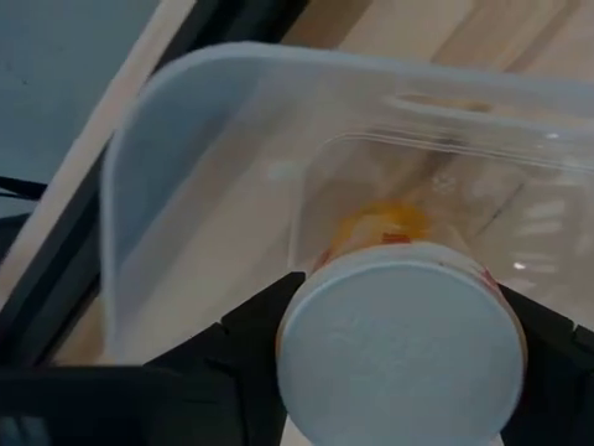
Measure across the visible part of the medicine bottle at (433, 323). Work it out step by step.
Actual size ≈ 3.9 cm
Edges: (281, 323), (519, 323)
Size in pixels = 519 - 281 = 238 px
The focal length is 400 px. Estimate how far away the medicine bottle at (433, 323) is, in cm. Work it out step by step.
Distance from the camera = focal length * actual size / size in pixels = 400 * 3.9 / 238 = 6.6 cm
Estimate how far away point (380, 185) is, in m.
0.131
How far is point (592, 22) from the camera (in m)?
0.113
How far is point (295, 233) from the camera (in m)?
0.139
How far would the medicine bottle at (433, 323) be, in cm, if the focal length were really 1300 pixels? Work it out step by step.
Distance from the camera = focal length * actual size / size in pixels = 1300 * 3.9 / 238 = 21.3 cm
